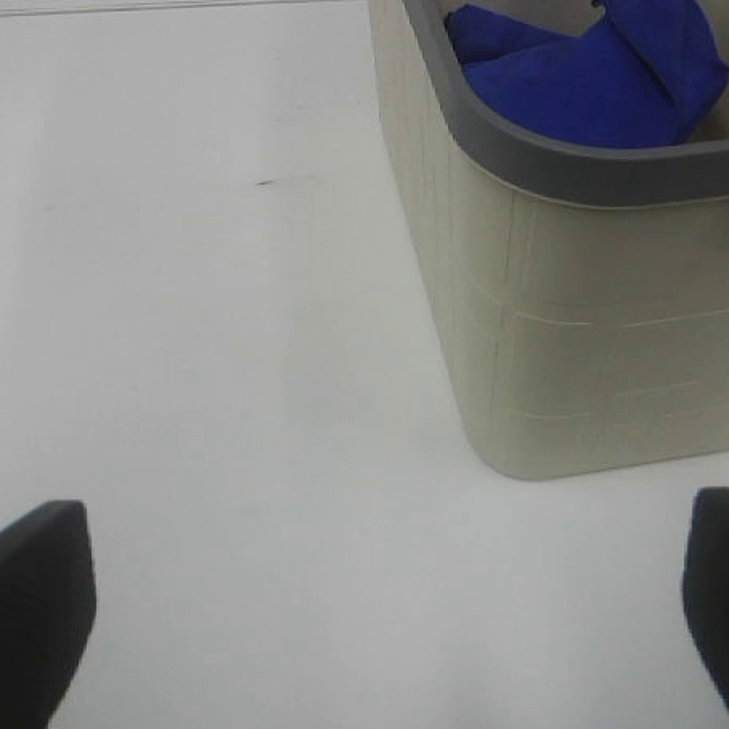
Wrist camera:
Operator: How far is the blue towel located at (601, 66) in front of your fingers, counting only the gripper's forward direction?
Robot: 36.4 cm
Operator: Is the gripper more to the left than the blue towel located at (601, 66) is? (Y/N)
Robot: Y
